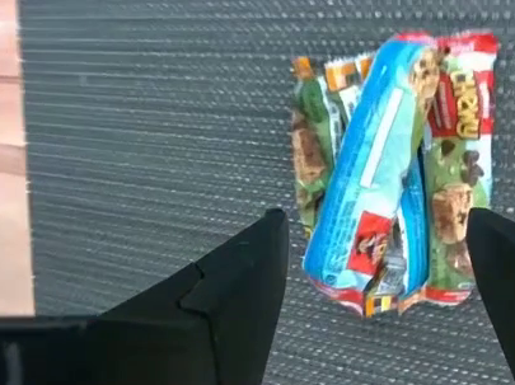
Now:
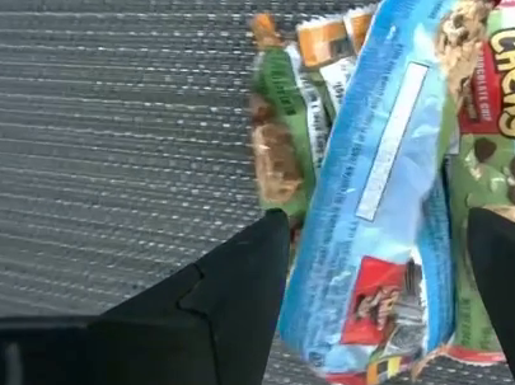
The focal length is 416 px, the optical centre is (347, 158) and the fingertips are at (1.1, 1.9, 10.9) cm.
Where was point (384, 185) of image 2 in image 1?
[376, 165]
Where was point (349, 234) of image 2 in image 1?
[354, 196]
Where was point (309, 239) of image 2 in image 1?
[328, 201]
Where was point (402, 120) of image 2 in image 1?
[388, 123]
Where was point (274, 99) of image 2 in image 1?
[308, 112]
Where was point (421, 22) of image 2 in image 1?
[401, 63]
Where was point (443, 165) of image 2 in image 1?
[418, 155]
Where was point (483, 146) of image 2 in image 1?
[447, 145]
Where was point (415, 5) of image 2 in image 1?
[398, 53]
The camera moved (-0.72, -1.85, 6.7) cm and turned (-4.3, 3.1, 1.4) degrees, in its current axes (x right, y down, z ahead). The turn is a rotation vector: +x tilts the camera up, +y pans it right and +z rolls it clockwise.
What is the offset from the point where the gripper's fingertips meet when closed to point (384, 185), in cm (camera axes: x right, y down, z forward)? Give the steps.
Match in image 1: (376, 165)
Lens distortion: small
With the camera's turn undone = (376, 165) rotated by (4.3, -3.1, -1.4) degrees = (353, 133)
Disparity in y = 133 − 185 = -52 px
Pixels from centre = 133 − 158 = -25 px
Depth = (focal length × move down − pixels from centre × move ahead) ÷ disparity = (416 × (-1.85) − (-25) × 6.7) ÷ (-52) = (-769.6 − (-167.5)) ÷ (-52) = -602.1 ÷ (-52) = 11.6 cm
Right of the camera = (x − centre x) × depth ÷ focal length = (384 − 347) × 11.6 ÷ 416 = 1.0 cm
Down from the camera = (y − centre y) × depth ÷ focal length = (185 − 158) × 11.6 ÷ 416 = 0.8 cm
Offset = (right, down, depth) − fingertips = (1.0, 0.8, 11.6) − (1.1, 1.9, 10.9) = (-0.1, -1.1, 0.7) cm
If I closed now, would that point be between the fingertips? maybe
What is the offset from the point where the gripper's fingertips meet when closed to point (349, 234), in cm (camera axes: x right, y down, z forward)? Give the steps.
Match in image 1: (354, 196)
Lens distortion: small
With the camera's turn undone = (354, 196) rotated by (4.3, -3.1, -1.4) degrees = (332, 165)
Disparity in y = 165 − 234 = -69 px
Pixels from centre = 165 − 158 = 7 px
Depth = (focal length × move down − pixels from centre × move ahead) ÷ disparity = (416 × (-1.85) − 7 × 6.7) ÷ (-69) = (-769.6 − 46.9) ÷ (-69) = -816.5 ÷ (-69) = 11.8 cm
Right of the camera = (x − centre x) × depth ÷ focal length = (349 − 347) × 11.8 ÷ 416 = 0.1 cm
Down from the camera = (y − centre y) × depth ÷ focal length = (234 − 158) × 11.8 ÷ 416 = 2.2 cm
Offset = (right, down, depth) − fingertips = (0.1, 2.2, 11.8) − (1.1, 1.9, 10.9) = (-1.0, 0.3, 0.9) cm
If I closed now, would that point be between the fingertips? maybe
